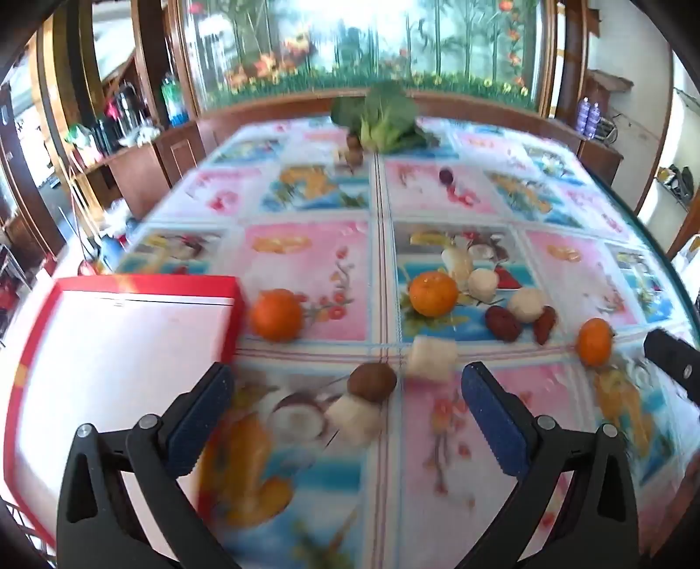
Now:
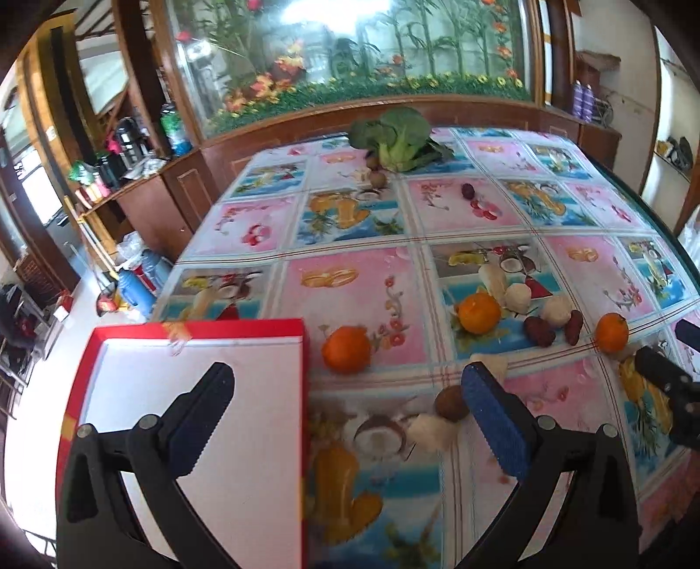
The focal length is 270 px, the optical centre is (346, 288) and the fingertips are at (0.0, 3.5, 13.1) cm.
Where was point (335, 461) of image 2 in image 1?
[248, 436]
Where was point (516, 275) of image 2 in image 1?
[485, 262]
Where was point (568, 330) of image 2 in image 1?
[539, 327]
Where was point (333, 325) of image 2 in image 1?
[269, 290]
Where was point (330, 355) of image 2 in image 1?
[258, 319]
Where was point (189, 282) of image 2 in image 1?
[150, 240]
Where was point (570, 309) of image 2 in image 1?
[543, 304]
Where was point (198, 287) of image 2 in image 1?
[157, 246]
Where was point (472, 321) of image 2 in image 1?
[423, 301]
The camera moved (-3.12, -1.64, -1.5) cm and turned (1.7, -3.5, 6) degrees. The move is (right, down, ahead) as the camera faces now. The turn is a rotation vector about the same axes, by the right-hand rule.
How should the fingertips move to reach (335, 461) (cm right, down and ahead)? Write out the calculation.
Match in image 1: (248, 436)
Lens distortion: too large to triangulate
Estimated depth ≈ 14.5 cm
Right of the camera ≈ -0.7 cm
Down from the camera ≈ 10.9 cm
From the fingertips = (right, down, depth) - fingertips = (-0.7, 10.9, 14.5) - (0.0, 3.5, 13.1) = (-0.7, 7.4, 1.4) cm
Between the fingers? no
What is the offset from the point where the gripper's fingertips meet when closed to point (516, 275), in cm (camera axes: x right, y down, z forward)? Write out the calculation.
Match in image 1: (485, 262)
Lens distortion: too large to triangulate
Estimated depth ≈ 21.7 cm
Right of the camera ≈ 15.9 cm
Down from the camera ≈ -1.2 cm
From the fingertips = (right, down, depth) - fingertips = (15.9, -1.2, 21.7) - (0.0, 3.5, 13.1) = (15.9, -4.7, 8.6) cm
Between the fingers? no
